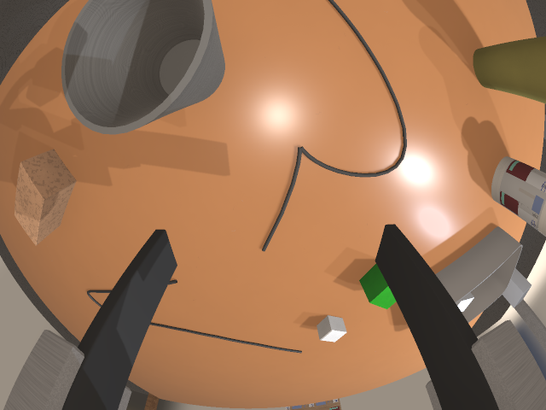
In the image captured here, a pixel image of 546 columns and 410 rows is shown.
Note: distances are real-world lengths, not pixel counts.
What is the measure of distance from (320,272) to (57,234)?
349mm

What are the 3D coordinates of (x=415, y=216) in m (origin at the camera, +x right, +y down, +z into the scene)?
(0.147, 0.012, 0.190)

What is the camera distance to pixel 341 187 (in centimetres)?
17.5

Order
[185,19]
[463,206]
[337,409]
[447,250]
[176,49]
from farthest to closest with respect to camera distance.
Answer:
[337,409] → [447,250] → [463,206] → [176,49] → [185,19]

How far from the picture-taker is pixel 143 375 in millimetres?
388

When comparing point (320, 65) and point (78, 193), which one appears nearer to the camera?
point (320, 65)

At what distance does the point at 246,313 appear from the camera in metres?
0.240

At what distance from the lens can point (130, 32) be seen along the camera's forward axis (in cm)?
7.6

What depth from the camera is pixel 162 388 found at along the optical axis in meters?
0.432

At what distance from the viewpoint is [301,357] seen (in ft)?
0.991

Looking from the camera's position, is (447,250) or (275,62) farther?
(447,250)

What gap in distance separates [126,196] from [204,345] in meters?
0.256

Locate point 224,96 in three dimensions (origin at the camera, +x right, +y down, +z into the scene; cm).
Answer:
(-3.5, -7.9, 14.2)

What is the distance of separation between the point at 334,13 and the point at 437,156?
158mm

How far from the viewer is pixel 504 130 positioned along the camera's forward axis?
14.5 cm

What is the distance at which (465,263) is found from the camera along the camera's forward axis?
210 mm

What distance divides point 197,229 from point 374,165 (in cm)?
16.6
